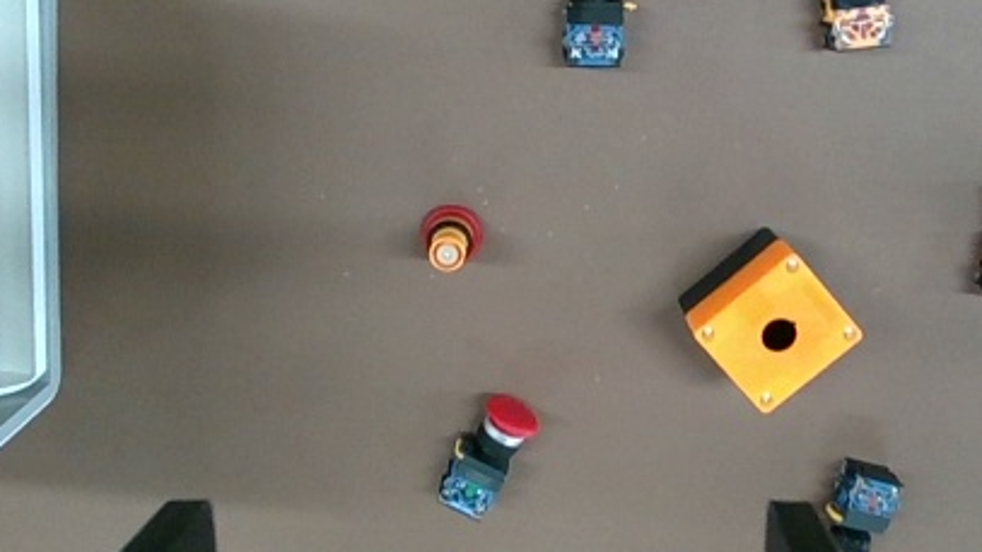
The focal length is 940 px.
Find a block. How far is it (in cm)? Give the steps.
Location: (763, 314)
Endpoints: (719, 263), (813, 376)
Apparent size = √((813 - 719)² + (376 - 263)²) = 147 px
Real size ≈ 9.1 cm
Depth = focal length × real size / apparent size = 940 × 9.1 / 147 = 58.2 cm
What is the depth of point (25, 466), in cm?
62.1
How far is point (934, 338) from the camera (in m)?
0.64
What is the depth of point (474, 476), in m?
0.61
